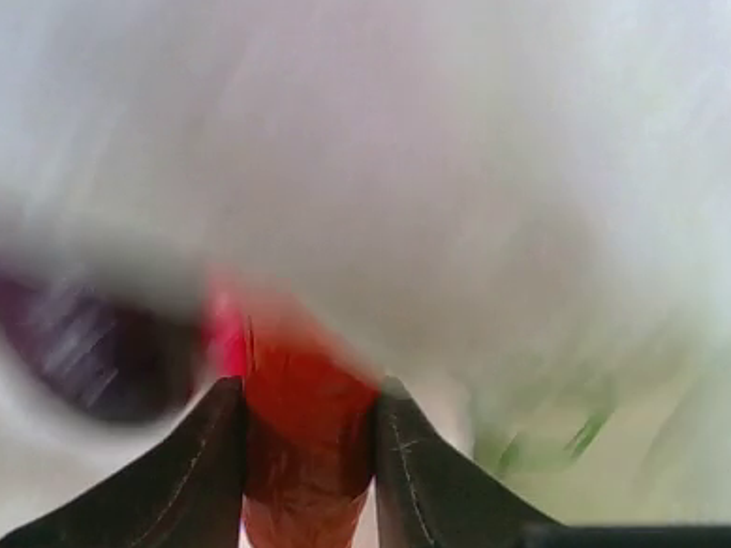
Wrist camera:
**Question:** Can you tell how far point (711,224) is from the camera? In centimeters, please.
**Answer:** 19.7 cm

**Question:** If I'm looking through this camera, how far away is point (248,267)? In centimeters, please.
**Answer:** 20.4 cm

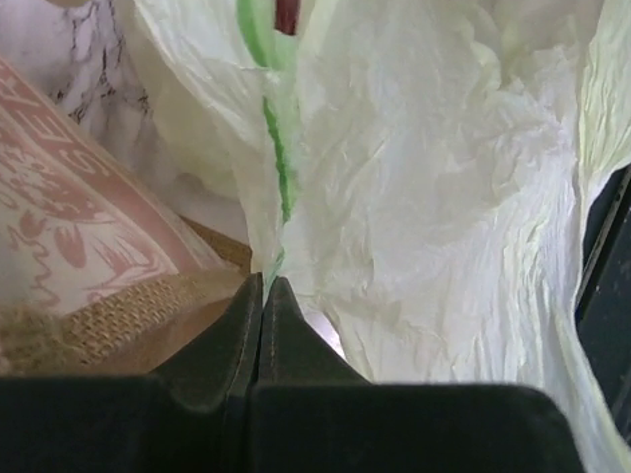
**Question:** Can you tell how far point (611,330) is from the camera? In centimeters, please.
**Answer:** 35.4 cm

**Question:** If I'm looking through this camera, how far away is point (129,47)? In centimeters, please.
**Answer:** 29.9 cm

